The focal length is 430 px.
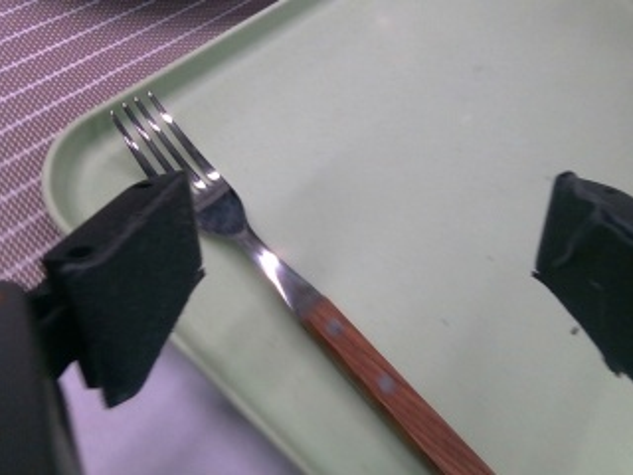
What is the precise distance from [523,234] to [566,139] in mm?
72

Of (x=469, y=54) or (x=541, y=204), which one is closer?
(x=541, y=204)

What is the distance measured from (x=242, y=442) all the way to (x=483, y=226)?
137 millimetres

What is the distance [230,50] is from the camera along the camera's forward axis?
20.0 centimetres

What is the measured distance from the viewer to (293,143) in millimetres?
193

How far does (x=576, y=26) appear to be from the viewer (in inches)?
10.58

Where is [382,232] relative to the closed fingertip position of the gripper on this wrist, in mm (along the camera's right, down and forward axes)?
(18, 2, 78)

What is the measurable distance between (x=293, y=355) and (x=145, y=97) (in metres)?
0.120

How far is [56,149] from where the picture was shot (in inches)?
6.26

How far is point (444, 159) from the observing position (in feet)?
0.678

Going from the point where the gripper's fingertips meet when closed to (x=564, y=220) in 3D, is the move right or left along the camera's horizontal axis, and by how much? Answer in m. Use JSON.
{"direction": "right", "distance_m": 0.042}

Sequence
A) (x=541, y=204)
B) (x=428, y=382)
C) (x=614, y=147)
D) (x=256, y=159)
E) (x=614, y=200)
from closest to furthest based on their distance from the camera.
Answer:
(x=614, y=200) < (x=428, y=382) < (x=256, y=159) < (x=541, y=204) < (x=614, y=147)

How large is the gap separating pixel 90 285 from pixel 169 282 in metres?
0.021

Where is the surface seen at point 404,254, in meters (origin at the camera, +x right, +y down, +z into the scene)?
(0.038, 0.007, 0.183)

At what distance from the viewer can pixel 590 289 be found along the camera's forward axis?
3.24 inches

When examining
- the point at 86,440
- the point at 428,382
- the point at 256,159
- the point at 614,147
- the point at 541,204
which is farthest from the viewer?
the point at 614,147

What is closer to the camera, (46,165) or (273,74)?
(46,165)

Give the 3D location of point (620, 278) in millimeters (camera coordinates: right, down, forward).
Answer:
(55, 7, 74)

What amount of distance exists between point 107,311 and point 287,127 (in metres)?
0.139

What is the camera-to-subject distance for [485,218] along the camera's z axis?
19.8 centimetres

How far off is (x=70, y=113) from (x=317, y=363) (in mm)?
142

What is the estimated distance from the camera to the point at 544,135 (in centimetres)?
22.7

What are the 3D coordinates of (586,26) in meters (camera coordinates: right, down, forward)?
(0.178, -0.139, 0.271)

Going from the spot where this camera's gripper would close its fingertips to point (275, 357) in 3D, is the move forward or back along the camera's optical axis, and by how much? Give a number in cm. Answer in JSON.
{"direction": "forward", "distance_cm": 5.0}

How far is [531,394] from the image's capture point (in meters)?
0.170

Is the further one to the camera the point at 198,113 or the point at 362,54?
the point at 362,54

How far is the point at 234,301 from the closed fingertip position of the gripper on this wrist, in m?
0.074
